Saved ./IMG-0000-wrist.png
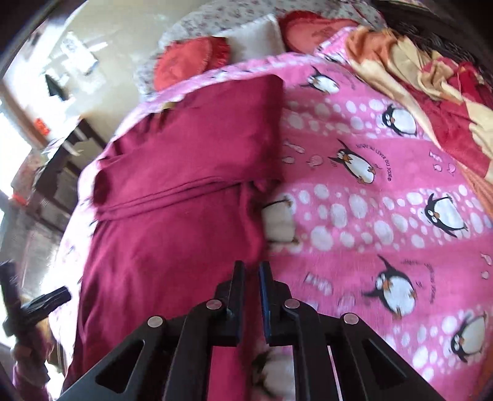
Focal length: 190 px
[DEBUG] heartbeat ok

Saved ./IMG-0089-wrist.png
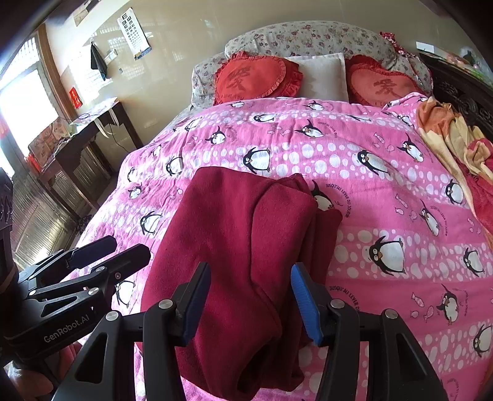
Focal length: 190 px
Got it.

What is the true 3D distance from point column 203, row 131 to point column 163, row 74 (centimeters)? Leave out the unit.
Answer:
123.9
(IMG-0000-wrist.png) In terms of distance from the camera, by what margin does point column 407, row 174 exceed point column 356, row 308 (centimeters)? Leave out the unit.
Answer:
3.4
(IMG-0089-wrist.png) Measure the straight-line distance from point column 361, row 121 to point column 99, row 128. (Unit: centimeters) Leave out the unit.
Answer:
172.4
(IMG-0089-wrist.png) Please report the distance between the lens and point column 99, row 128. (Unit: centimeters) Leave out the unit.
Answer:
106.9
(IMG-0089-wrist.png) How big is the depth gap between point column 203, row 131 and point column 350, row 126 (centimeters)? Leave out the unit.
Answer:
12.0
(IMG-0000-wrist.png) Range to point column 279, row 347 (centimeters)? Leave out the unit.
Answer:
11.8
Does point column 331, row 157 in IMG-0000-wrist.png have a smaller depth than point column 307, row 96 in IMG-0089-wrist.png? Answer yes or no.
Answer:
Yes
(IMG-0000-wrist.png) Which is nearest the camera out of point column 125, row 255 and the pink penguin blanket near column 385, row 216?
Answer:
pink penguin blanket near column 385, row 216
